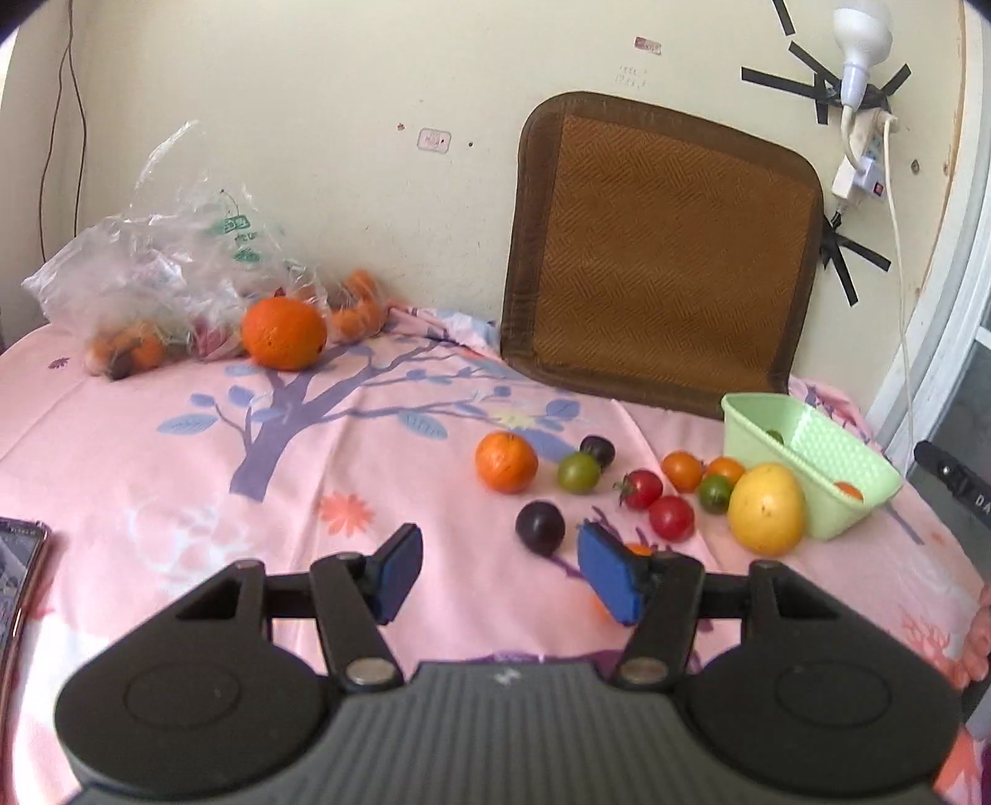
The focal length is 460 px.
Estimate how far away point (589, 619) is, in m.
0.22
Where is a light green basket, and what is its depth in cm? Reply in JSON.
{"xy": [820, 451], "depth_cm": 41.7}
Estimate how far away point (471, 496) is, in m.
0.28
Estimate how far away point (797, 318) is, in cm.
50.6
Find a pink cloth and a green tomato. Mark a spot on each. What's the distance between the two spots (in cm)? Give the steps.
Pink cloth: pixel (173, 474), depth ≈ 22.5 cm
Green tomato: pixel (580, 470), depth ≈ 29.5 cm
Offset in the image plane ≈ 24.8 cm
Depth offset = 29.5 − 22.5 = 7.0 cm
Total distance = √(offset in the image plane² + depth offset²) = √(24.8² + 7.0²) = 25.8 cm
